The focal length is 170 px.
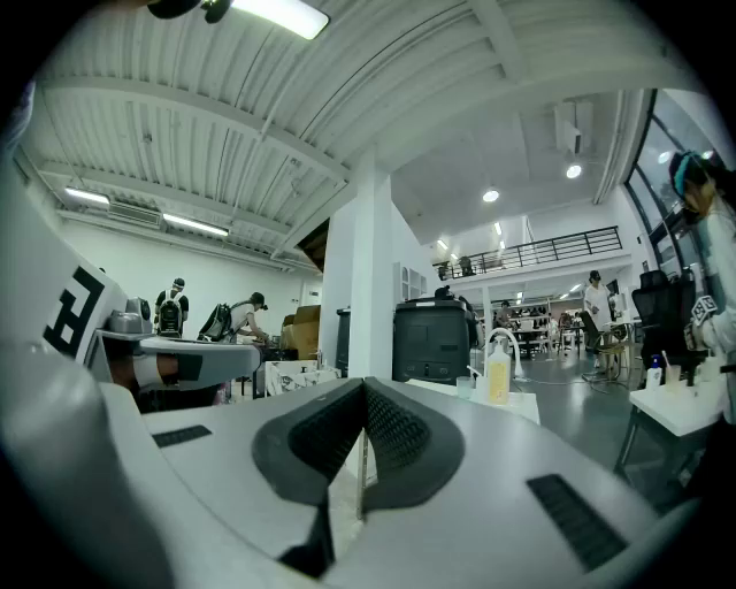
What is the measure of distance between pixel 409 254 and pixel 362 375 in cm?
271.8

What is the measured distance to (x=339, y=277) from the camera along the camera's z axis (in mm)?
2044

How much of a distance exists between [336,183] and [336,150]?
38.5 cm

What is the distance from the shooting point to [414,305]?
1.191 metres

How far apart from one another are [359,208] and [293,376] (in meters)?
1.394

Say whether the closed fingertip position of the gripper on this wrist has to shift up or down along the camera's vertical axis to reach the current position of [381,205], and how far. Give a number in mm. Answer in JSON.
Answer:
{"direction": "up", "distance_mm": 780}

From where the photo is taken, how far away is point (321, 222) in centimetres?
249.0

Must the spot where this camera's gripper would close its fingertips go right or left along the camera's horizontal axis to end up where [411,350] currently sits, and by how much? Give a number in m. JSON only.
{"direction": "right", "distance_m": 0.320}

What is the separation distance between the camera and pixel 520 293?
4.430 meters

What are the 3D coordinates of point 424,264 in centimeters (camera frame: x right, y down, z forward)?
(128.2, -62.8, 375.0)

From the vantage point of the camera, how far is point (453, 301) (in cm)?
108.8

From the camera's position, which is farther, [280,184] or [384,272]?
[280,184]

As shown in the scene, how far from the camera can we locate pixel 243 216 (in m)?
2.418

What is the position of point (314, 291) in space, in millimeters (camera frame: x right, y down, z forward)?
(-1312, -12, 4200)

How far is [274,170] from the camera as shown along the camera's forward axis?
1764 mm

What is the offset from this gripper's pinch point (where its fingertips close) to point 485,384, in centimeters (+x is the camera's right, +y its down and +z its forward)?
(55.1, 37.3, 54.7)

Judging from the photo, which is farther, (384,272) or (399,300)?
(399,300)

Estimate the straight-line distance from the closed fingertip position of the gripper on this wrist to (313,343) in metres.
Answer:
2.103

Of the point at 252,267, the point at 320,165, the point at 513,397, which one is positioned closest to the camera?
the point at 513,397

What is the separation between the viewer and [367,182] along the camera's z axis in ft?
4.685

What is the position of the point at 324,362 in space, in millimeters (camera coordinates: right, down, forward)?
(-337, 561, 1300)

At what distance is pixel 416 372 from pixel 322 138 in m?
2.279

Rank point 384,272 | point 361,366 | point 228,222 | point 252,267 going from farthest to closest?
1. point 252,267
2. point 228,222
3. point 384,272
4. point 361,366

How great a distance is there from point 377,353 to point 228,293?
12.783 ft

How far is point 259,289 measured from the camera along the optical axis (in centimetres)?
376.5

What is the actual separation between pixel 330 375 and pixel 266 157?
7.818 ft

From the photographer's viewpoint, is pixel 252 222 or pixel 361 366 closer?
pixel 361 366
